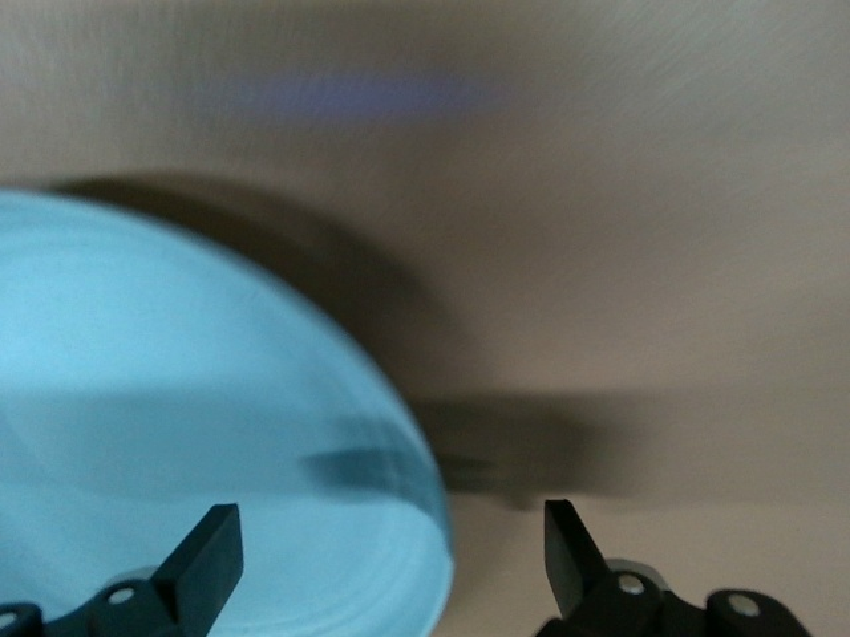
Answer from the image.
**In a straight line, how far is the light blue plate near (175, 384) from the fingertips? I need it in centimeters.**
7.8 centimeters

